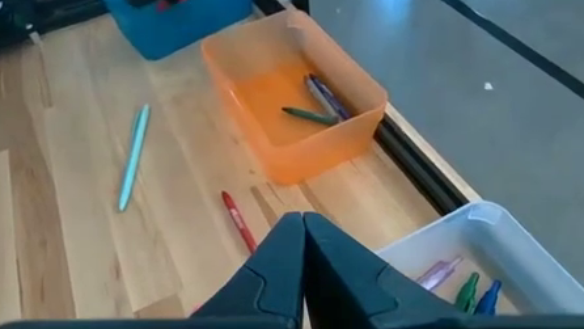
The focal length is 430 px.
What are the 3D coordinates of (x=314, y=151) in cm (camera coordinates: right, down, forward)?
(2.0, -1.2, 39.0)

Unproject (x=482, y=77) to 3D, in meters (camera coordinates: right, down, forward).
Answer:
(0.782, -0.357, 1.788)

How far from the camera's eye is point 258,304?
0.062 metres

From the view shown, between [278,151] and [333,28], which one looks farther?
[333,28]

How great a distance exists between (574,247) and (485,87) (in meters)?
0.708

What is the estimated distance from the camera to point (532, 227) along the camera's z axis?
1361 millimetres

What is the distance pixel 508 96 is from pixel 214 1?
1.504 m

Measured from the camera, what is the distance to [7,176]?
17.13 inches

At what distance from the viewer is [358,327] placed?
0.208 ft

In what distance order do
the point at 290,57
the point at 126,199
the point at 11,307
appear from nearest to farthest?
the point at 11,307 < the point at 126,199 < the point at 290,57

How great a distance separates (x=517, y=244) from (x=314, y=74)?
287 millimetres

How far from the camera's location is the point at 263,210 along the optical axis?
0.401 metres

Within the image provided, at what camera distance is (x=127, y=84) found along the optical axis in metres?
0.522

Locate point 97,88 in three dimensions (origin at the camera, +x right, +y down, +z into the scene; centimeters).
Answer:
(-24.5, -9.6, 51.9)

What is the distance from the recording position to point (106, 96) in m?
0.509

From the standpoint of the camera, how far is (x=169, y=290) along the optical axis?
35.4 cm

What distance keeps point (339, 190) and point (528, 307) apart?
176mm

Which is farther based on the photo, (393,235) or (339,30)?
(339,30)

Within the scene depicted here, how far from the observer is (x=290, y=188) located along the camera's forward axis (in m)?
0.417

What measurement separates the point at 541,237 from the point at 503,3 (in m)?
1.301

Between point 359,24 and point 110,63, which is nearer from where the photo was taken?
point 110,63

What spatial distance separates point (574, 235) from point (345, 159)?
123.6 cm

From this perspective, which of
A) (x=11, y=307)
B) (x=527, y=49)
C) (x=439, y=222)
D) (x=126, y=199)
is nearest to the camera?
(x=439, y=222)
